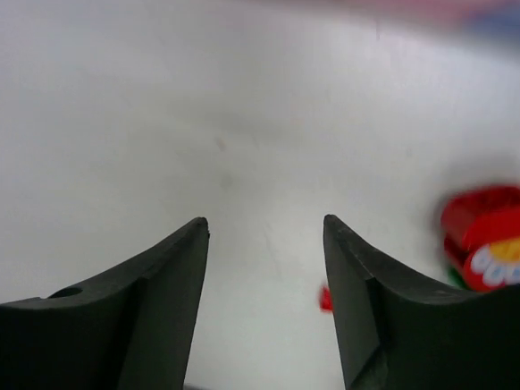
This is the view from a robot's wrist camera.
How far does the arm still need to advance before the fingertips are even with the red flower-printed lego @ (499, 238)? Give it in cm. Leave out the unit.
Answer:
3.3
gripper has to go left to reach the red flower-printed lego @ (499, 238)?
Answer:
No.
